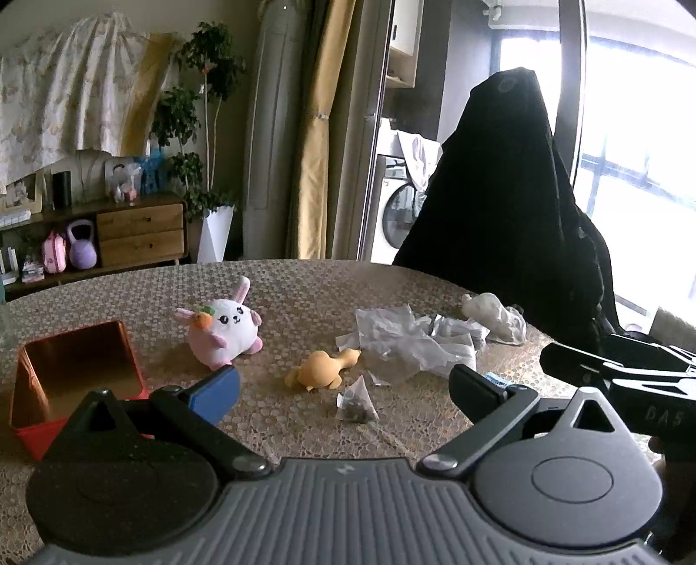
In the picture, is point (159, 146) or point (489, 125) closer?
point (489, 125)

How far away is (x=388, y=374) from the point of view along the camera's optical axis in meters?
0.473

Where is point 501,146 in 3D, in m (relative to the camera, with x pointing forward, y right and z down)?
(0.854, 0.482, -0.443)

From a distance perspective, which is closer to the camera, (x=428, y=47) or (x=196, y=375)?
(x=196, y=375)

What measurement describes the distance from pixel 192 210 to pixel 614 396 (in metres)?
1.861

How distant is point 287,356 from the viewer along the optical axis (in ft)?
1.604

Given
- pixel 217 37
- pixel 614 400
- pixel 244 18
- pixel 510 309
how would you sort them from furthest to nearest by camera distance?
pixel 244 18, pixel 217 37, pixel 510 309, pixel 614 400

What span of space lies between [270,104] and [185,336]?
1.592 m

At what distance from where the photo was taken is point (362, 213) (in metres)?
1.858

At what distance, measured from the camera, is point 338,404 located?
1.295 ft

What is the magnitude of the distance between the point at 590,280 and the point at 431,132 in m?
1.896

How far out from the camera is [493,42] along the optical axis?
2222 mm

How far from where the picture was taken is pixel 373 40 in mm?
1459

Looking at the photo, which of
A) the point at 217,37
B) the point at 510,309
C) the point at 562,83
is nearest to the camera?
the point at 510,309

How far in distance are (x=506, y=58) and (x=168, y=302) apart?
3340 millimetres

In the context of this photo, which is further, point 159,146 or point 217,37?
point 159,146

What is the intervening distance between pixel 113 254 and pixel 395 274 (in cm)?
148.4

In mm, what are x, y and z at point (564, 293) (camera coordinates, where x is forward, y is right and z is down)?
(814, 653, 9)

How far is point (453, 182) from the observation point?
978mm

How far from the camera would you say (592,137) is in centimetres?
186.3

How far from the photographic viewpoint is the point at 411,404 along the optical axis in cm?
42.0

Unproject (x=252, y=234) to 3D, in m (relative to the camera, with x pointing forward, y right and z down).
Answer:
(1.961, -0.584, -0.351)

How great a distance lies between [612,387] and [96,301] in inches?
30.55
